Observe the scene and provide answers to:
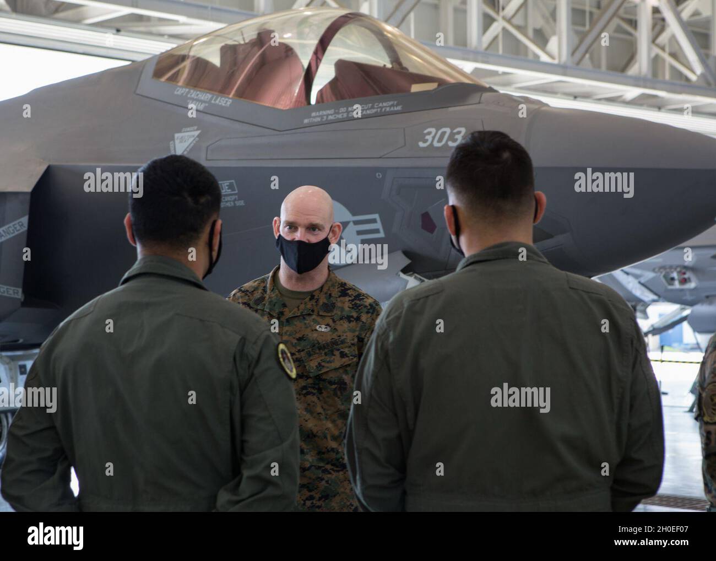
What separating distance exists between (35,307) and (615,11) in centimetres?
1246

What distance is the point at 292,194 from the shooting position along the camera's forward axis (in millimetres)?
3158

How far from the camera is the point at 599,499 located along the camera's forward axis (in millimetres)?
1849

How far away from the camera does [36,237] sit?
447cm

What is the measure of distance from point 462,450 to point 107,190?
3.29m

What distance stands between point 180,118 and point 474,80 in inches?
71.2

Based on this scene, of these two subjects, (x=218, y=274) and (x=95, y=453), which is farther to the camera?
(x=218, y=274)

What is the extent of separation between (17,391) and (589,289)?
4.67 metres

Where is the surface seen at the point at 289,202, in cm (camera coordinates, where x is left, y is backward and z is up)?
(29, -316, 33)

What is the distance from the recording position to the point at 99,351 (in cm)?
190

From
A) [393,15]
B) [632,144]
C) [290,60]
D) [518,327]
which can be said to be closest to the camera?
[518,327]

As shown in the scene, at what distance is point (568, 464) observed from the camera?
1796 millimetres

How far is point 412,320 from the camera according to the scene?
1909mm

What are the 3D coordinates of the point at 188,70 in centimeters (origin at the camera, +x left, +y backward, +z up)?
(108, -477, 134)

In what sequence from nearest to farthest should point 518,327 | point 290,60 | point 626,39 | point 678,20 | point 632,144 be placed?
point 518,327 < point 632,144 < point 290,60 < point 678,20 < point 626,39

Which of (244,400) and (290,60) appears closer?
(244,400)

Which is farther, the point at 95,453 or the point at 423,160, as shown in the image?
the point at 423,160

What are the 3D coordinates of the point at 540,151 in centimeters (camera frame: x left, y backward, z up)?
(-93, -382, 66)

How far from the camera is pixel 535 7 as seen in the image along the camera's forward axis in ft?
52.9

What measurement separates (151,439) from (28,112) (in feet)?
12.7

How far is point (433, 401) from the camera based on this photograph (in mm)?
1847

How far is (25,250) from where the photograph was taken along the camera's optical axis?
4.29 meters

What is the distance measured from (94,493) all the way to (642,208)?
9.34 feet
